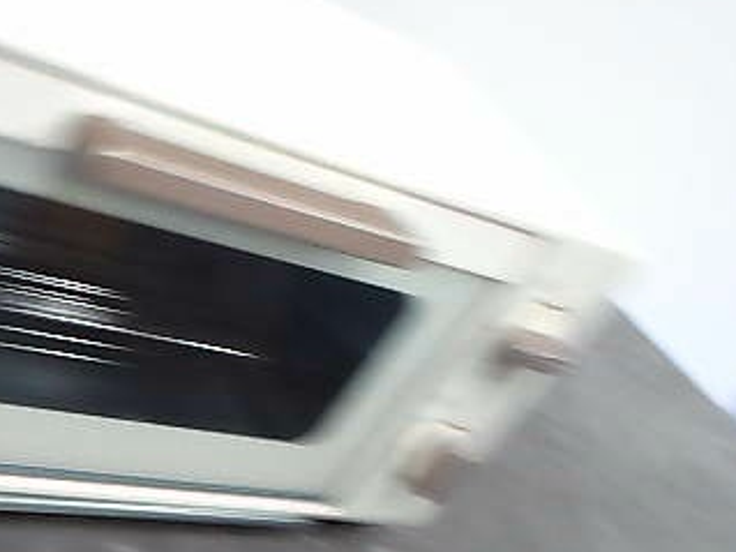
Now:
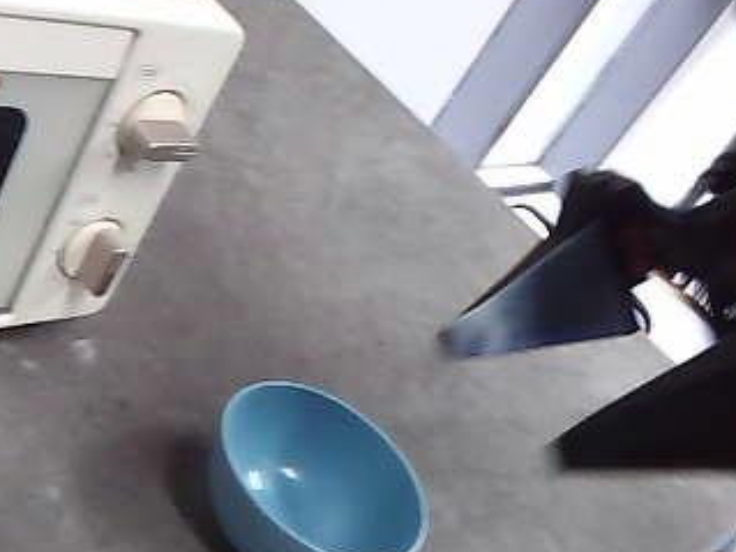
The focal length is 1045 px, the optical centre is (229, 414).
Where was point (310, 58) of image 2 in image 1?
[618, 335]
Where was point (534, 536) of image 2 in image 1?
out of view
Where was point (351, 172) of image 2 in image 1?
[660, 447]
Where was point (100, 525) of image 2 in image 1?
out of view
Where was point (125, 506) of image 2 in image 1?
out of view
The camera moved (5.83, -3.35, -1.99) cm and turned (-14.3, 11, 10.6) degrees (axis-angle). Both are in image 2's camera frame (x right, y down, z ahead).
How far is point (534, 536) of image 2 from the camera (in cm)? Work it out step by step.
Match in image 1: out of view, so can't triangulate
Estimated depth ~ 67.3 cm
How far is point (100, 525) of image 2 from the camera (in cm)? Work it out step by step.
Match in image 1: out of view, so can't triangulate
Estimated depth ~ 50.4 cm
